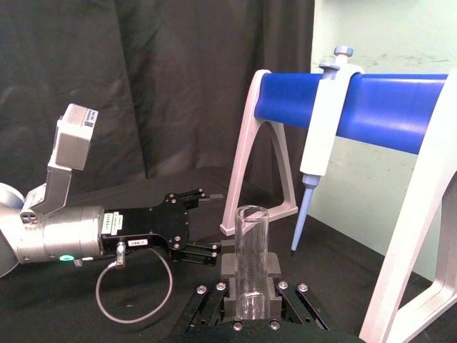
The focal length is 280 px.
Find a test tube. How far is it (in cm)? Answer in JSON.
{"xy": [246, 228], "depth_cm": 13.2}
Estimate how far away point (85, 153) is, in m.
0.23
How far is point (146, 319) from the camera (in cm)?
33.6
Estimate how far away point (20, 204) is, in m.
0.32
